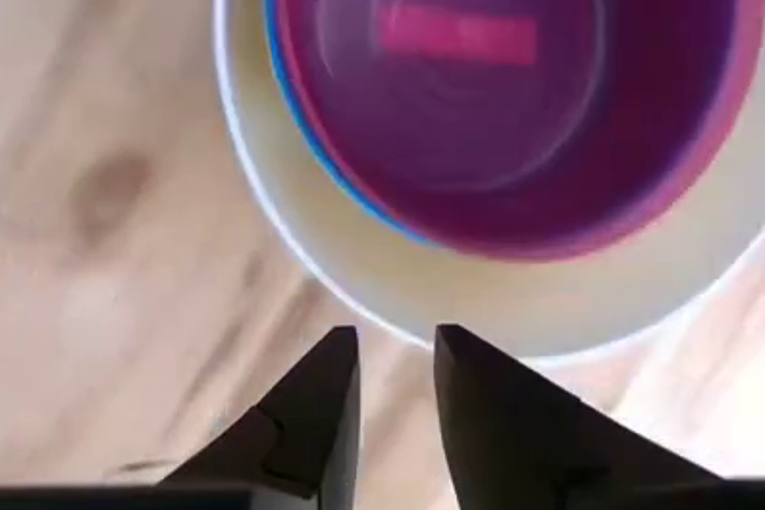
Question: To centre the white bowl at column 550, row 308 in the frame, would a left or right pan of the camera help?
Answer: right

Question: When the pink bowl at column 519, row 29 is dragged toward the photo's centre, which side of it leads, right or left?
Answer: left

